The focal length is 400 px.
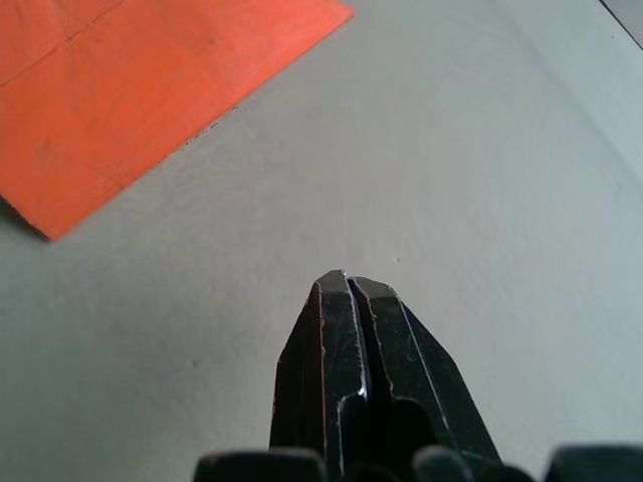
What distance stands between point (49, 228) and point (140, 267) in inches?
1.13

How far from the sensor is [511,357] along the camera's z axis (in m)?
0.144

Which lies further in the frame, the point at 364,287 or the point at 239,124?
the point at 239,124

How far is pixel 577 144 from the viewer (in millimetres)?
178

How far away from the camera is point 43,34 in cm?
13.3

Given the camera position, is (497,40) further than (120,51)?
Yes

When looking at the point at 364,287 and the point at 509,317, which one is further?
the point at 509,317

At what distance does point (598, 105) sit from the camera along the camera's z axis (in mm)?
187

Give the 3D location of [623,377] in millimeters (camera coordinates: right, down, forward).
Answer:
(119, 55, 153)

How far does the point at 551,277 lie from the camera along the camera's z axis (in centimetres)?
15.7

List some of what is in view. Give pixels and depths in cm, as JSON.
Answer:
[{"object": "paper", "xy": [131, 90], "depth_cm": 13.6}]

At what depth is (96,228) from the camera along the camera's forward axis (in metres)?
0.121

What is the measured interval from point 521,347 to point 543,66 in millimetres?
131

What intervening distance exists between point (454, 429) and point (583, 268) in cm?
14.1

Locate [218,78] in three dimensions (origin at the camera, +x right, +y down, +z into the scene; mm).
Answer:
(-38, -60, 146)

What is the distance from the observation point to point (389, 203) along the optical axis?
0.484ft

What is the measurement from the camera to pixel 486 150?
0.537 feet

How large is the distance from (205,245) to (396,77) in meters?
0.103
